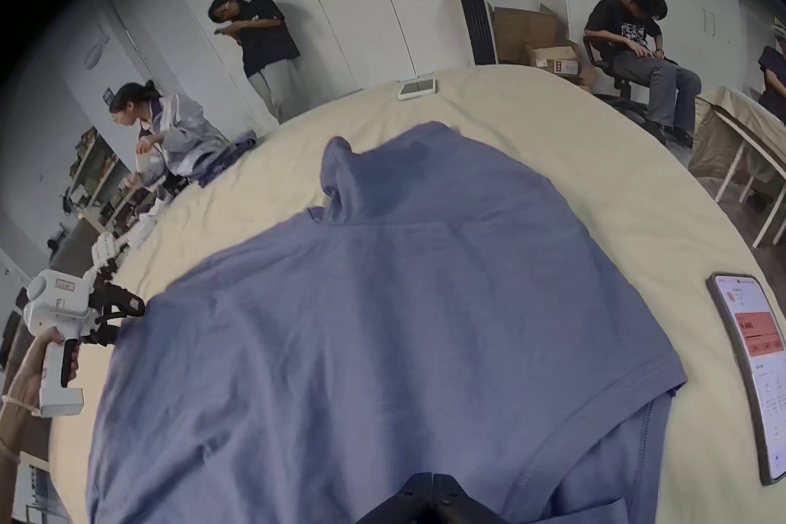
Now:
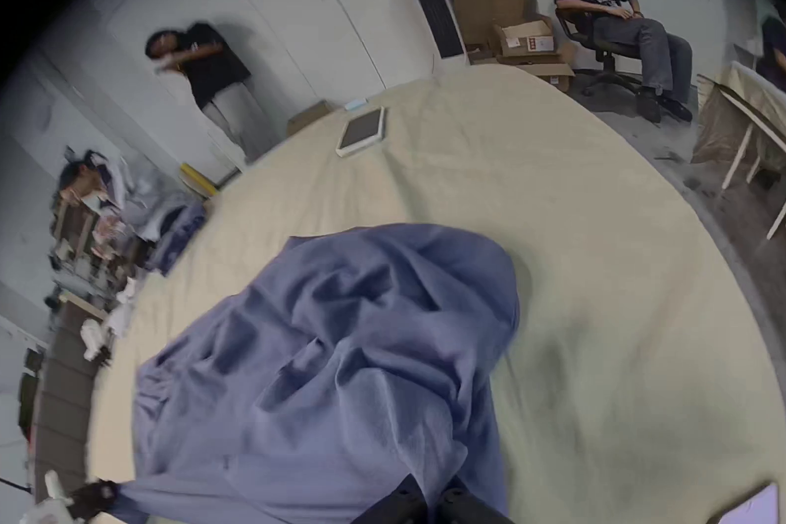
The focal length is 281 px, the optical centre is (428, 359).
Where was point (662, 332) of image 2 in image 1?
[635, 173]
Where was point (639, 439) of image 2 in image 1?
[631, 208]
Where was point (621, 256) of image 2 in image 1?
[605, 144]
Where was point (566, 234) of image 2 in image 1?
[569, 131]
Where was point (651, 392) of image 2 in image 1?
[632, 191]
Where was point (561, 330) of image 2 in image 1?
[567, 160]
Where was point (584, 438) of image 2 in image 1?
[592, 199]
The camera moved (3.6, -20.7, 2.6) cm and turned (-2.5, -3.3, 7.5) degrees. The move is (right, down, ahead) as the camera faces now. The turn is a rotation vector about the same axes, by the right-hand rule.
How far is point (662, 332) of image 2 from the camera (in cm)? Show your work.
In image 1: (635, 173)
Lens distortion: too large to triangulate
Estimated depth ≈ 14.8 cm
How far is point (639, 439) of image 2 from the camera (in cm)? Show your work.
In image 1: (631, 208)
Lens distortion: too large to triangulate
Estimated depth ≈ 13.5 cm
